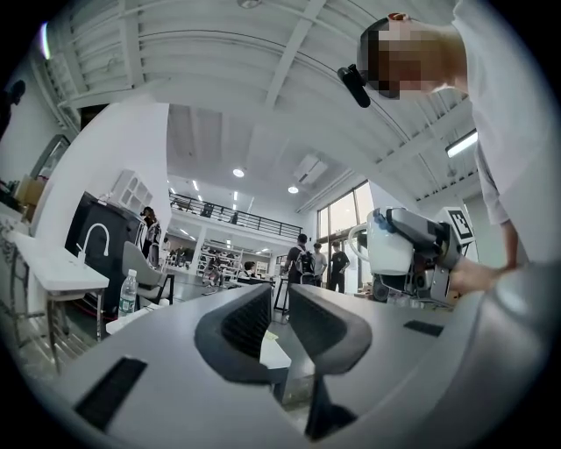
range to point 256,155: 441 centimetres
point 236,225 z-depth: 557 centimetres
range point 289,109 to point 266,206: 539 centimetres
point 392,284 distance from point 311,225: 658 centimetres
